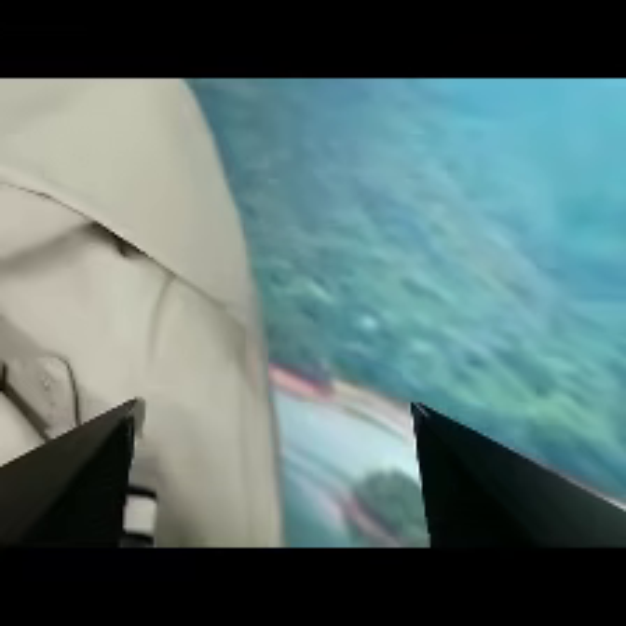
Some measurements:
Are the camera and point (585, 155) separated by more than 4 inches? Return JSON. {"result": true}
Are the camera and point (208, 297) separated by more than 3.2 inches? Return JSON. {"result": true}
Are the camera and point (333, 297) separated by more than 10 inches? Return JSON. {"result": false}
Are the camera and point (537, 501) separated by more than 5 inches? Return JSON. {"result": false}
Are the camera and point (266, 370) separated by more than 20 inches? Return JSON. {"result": false}
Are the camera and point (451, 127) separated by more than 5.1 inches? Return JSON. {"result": true}
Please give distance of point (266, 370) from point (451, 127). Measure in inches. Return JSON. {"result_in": 3.3}
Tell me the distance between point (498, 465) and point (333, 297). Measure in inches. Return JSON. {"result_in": 3.3}
